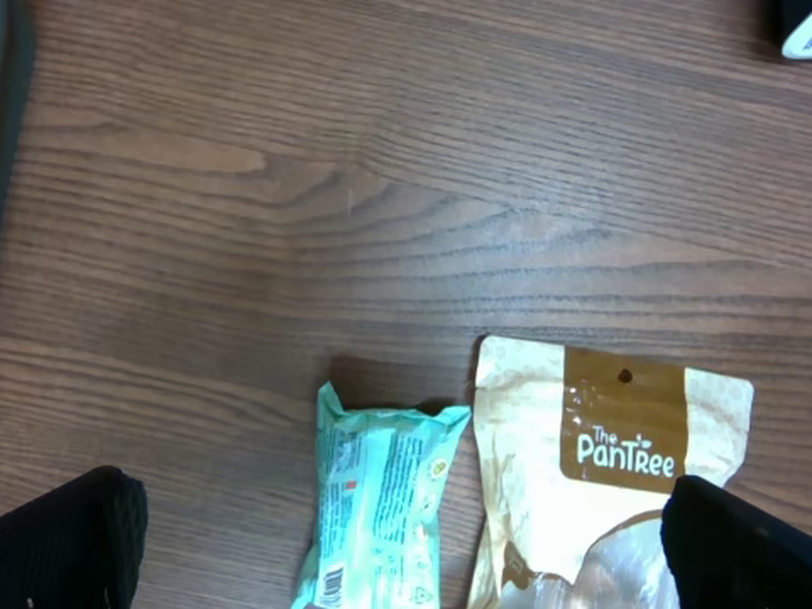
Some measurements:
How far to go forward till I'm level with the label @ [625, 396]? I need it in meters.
Depth-wise, along the approach, the label @ [625, 396] lies in front of the fingers by 0.162 m.
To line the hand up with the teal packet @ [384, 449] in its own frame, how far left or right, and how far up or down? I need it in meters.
To center the teal packet @ [384, 449] on the tool axis, the gripper moves 0.007 m left and 0.108 m down.
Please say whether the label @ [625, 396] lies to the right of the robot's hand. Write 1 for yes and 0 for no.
1
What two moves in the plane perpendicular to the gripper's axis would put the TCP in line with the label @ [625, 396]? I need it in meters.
To line the gripper up with the label @ [625, 396] in its own frame, it should move 0.116 m right and 0.093 m down.
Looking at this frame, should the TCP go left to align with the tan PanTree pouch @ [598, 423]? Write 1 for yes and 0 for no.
0
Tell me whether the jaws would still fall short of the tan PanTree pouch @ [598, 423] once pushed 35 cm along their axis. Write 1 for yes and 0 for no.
0
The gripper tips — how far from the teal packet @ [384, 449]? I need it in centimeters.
The teal packet @ [384, 449] lies roughly 17.5 cm from the fingertips.
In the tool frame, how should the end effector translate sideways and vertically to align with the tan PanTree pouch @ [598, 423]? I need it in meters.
The sideways and vertical offset from the gripper's axis to the tan PanTree pouch @ [598, 423] is 0.099 m right and 0.101 m down.
